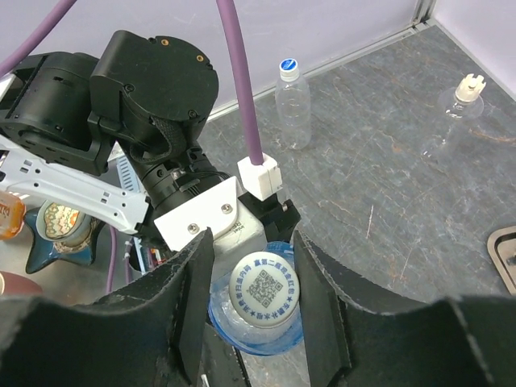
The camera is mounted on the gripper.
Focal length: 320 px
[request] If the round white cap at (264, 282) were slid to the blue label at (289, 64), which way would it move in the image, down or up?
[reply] Up.
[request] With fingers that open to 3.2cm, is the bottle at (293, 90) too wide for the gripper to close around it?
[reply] Yes.
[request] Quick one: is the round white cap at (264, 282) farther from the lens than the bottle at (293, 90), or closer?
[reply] Closer.
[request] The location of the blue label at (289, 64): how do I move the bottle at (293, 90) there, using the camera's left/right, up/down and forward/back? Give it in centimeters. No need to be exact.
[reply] 1cm left, then 3cm up, then 3cm back.
